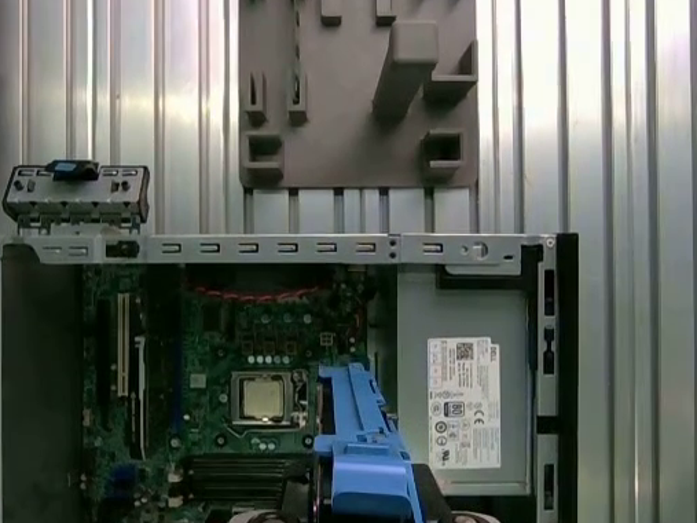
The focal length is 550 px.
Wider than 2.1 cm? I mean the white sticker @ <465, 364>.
yep

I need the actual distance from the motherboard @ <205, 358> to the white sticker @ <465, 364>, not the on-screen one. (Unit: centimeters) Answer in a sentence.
The vector from the motherboard @ <205, 358> to the white sticker @ <465, 364> has a length of 23.3 cm.

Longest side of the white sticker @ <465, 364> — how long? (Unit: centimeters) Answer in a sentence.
The longest measurement of the white sticker @ <465, 364> is around 7.6 cm.

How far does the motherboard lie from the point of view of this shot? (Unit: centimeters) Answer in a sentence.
From the viewpoint of this photo, the motherboard is 46.1 cm away.

